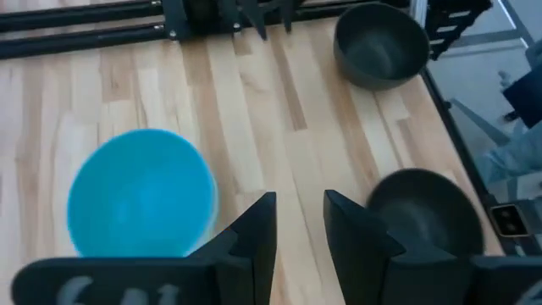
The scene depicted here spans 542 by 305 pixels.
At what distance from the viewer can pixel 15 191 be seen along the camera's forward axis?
1.221 feet

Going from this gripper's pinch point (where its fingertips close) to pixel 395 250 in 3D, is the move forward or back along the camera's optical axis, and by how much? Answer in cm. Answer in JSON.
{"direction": "back", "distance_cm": 4.9}

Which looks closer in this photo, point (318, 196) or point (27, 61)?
point (318, 196)

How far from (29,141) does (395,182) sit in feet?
1.71

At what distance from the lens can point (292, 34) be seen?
500mm

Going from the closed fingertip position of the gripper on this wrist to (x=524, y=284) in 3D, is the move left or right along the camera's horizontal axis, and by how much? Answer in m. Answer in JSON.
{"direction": "right", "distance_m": 0.023}

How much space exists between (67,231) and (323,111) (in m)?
0.41

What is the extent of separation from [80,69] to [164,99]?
150 millimetres

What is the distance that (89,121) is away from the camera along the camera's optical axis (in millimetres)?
414

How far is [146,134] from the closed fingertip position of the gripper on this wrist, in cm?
24.3

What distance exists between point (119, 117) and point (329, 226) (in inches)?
16.59

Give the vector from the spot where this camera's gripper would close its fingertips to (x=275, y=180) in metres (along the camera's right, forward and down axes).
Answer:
(-0.007, 0.297, 0.019)

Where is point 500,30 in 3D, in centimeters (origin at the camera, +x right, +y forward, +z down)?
(142.8, 171.4, -78.4)

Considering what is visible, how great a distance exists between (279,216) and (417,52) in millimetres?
333

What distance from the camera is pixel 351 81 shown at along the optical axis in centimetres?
43.7

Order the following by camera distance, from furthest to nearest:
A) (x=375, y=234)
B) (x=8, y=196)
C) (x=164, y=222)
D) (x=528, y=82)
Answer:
(x=528, y=82)
(x=8, y=196)
(x=164, y=222)
(x=375, y=234)

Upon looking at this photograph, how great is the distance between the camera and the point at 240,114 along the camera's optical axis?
43.8cm

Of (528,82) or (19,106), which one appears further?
(528,82)

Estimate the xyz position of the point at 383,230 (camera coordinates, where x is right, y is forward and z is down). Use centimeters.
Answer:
(2.8, 7.1, 1.9)

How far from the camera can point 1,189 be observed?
371 mm

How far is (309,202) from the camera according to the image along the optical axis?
0.40 metres

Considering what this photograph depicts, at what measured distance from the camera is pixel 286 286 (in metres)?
0.36

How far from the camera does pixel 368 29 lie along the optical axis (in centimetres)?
45.9

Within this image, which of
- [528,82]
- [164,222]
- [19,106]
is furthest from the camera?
[528,82]

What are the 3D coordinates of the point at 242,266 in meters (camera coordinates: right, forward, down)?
(-0.006, 0.050, 0.020)

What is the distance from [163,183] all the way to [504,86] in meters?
1.96
